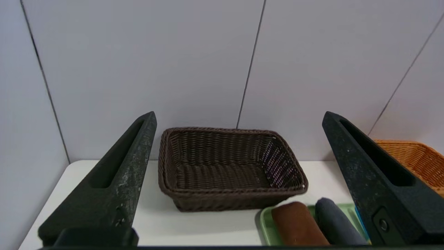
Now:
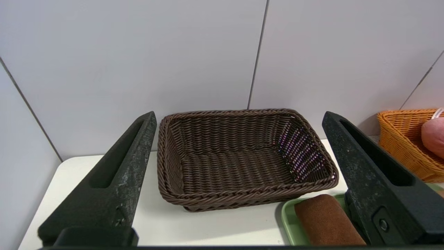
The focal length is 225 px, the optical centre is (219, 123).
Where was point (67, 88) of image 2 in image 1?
[89, 98]
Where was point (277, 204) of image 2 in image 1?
[257, 211]
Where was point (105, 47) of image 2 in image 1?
[126, 68]
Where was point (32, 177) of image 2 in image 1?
[46, 172]
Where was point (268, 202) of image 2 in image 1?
[249, 208]
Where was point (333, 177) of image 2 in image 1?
[303, 186]
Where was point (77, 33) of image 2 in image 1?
[106, 55]
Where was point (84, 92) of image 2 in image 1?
[102, 102]
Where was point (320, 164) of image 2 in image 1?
[294, 176]
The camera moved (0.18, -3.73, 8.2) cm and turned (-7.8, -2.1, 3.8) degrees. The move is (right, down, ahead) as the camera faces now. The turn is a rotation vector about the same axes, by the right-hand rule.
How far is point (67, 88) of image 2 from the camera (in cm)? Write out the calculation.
In image 1: (89, 98)
Lens distortion: small
With the camera's turn undone = (89, 98) rotated by (7.8, 2.1, -3.8) degrees = (95, 76)
Shift in x = 95 - 67 = 28 px
Pixels from centre = 95 - 219 = -124 px
Depth = (focal length × move right - pixels from centre × move ahead) / shift = (225 × 0.18 - (-124) × 8.2) / 28 = (40.5 - (-1016.8)) / 28 = 1057.3 / 28 = 37.8 cm
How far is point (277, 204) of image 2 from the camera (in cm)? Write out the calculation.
In image 1: (257, 211)
Lens distortion: small
With the camera's turn undone = (257, 211) rotated by (7.8, 2.1, -3.8) degrees = (268, 175)
Shift in y = 175 - 204 = -29 px
Pixels from centre = 175 - 123 = 52 px
Depth = (focal length × move down - pixels from centre × move ahead) / shift = (225 × (-3.73) - 52 × 8.2) / (-29) = (-839.25 - 426.4) / (-29) = -1265.65 / (-29) = 43.6 cm
